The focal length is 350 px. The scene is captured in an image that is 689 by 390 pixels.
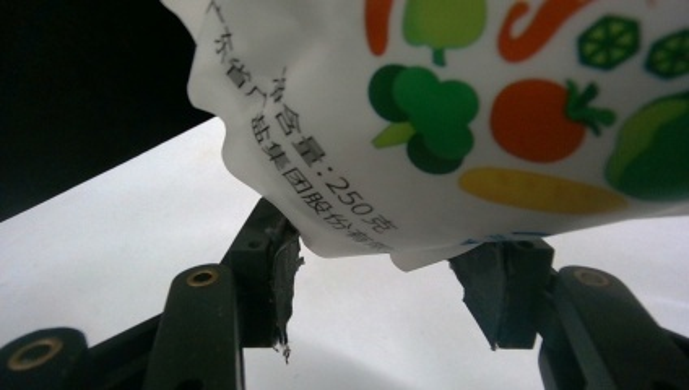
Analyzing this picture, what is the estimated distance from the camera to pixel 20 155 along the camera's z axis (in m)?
0.81

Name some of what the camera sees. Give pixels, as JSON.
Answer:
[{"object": "printed pouch", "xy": [455, 122]}]

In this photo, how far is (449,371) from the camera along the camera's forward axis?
0.454 ft

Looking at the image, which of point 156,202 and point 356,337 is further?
point 156,202

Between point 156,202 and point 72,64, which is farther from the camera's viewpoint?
point 72,64

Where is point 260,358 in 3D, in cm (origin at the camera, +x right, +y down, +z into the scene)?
(-3.7, 7.3, 15.6)

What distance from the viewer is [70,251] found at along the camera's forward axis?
252 millimetres

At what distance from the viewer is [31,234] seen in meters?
0.28

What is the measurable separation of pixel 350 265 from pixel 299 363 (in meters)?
0.06

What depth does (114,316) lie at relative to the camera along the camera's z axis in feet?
0.63

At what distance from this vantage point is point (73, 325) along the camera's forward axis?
19.0 cm

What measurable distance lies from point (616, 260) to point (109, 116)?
1091 mm

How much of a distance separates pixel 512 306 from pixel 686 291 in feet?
0.44

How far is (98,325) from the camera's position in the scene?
7.40 inches

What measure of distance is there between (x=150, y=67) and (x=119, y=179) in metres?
0.76

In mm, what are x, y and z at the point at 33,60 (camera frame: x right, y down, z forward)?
(-686, -296, 776)

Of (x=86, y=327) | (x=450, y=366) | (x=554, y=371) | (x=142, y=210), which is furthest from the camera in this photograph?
(x=142, y=210)

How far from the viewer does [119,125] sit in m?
0.95
